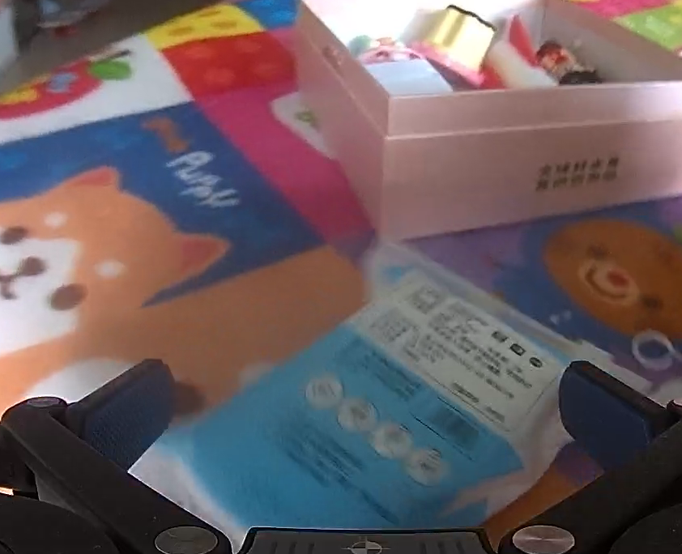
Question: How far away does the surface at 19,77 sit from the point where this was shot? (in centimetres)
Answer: 189.0 centimetres

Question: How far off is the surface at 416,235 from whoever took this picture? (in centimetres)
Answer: 26.8 centimetres

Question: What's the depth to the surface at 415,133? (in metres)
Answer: 0.238 metres

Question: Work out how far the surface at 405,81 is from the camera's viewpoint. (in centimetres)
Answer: 32.7 centimetres

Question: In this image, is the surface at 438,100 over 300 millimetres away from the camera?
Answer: no

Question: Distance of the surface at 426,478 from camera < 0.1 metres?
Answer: no

